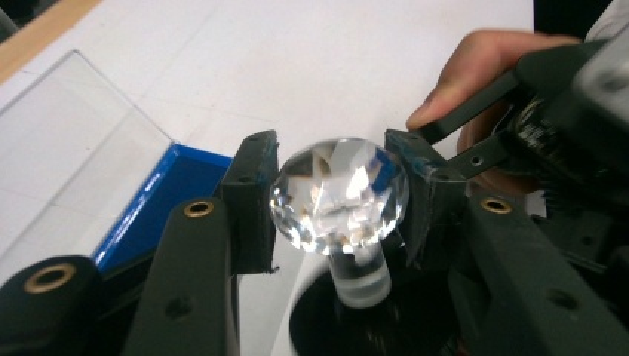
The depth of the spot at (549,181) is 12.7 cm.
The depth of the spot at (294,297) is 19.7 cm.
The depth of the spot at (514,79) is 12.1 cm.
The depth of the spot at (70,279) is 5.7 cm.
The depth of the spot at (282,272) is 20.6 cm.
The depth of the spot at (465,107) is 12.5 cm.
